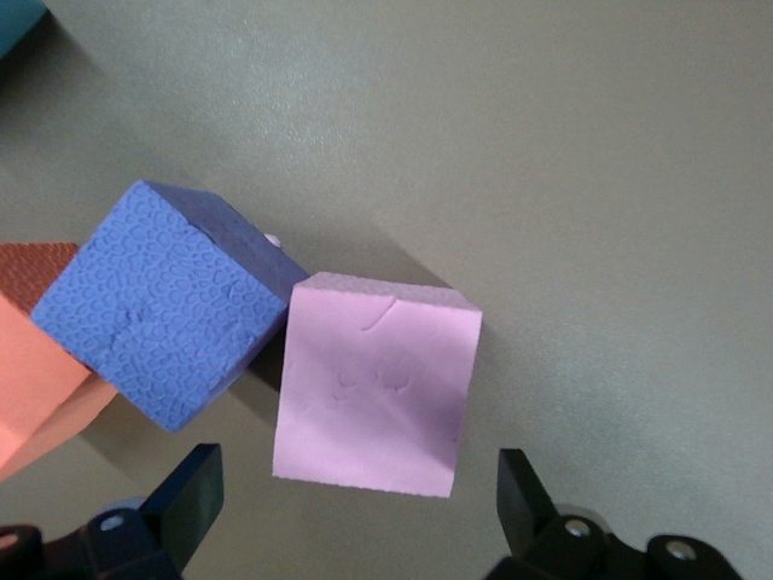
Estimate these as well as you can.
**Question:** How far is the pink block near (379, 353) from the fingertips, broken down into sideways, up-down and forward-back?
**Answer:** 0.7 cm right, 4.5 cm up and 1.3 cm back, gripper frame.

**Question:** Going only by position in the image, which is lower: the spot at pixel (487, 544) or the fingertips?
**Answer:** The spot at pixel (487, 544) is lower in the image.

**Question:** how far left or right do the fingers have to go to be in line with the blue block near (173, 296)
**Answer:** Roughly 5.7 cm left.

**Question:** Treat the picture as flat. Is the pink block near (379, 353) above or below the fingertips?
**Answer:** The pink block near (379, 353) appears above the fingertips in the picture.

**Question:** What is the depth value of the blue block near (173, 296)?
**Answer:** Maybe 14.4 cm.

